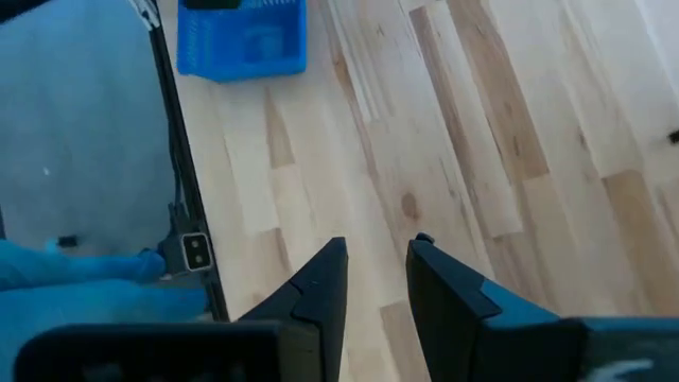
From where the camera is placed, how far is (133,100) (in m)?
1.417

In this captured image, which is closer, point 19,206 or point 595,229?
point 595,229

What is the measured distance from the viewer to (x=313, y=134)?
1.367 ft

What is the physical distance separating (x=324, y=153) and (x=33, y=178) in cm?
175.0

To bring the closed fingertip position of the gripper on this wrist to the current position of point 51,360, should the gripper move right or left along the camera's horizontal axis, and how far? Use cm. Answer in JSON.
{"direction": "left", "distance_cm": 4.1}

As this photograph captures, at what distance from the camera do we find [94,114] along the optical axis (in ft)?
4.824

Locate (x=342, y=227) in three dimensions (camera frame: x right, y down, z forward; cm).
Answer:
(-0.4, 4.0, 40.3)

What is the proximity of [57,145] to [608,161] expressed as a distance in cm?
192.6

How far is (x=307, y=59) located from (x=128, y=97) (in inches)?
52.66

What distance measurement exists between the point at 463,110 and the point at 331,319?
367mm

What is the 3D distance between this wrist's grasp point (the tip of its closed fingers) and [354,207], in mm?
293

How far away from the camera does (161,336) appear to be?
34 millimetres

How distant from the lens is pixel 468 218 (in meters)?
0.379

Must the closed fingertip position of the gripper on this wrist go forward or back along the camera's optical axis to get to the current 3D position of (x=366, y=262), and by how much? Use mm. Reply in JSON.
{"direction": "forward", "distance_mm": 287}

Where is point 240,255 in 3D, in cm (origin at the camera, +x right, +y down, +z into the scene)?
(-13.0, 7.7, 42.4)

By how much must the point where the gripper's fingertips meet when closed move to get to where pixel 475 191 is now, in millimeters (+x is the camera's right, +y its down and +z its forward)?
(133, -20, 270)

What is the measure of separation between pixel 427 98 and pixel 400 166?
0.084 m

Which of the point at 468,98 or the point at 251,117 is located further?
the point at 251,117

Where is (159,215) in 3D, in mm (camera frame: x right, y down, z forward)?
(-749, 93, 1380)

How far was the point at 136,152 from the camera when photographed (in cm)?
142.0

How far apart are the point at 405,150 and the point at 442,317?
33.1 centimetres

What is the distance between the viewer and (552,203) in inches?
14.37

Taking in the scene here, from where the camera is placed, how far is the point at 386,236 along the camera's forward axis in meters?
0.394

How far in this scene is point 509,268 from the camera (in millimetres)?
368

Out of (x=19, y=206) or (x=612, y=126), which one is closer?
(x=612, y=126)
